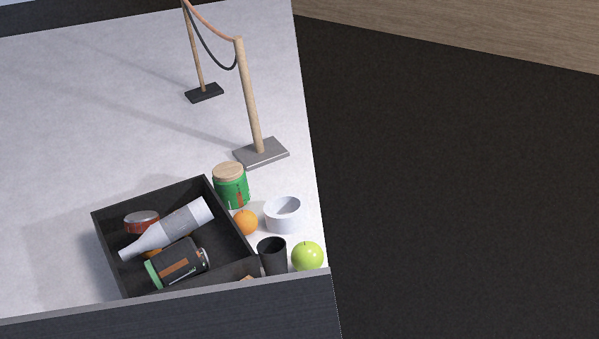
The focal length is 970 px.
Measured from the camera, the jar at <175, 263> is 2.1 m away.
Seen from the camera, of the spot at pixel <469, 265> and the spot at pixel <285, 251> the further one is the spot at pixel <469, 265>.
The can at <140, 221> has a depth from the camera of 2.3 m.
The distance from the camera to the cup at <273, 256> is 2.1 m.
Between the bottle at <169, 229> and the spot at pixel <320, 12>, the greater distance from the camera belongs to the spot at pixel <320, 12>.
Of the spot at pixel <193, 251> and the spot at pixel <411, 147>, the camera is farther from the spot at pixel <411, 147>.
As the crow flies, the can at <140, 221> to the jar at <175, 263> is 0.2 m.
